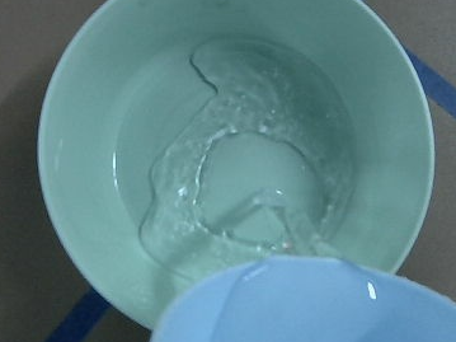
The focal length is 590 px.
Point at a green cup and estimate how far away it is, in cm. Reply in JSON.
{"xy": [236, 117], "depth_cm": 21.9}
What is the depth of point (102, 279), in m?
0.17
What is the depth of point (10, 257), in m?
0.21
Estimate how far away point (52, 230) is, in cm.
21.1
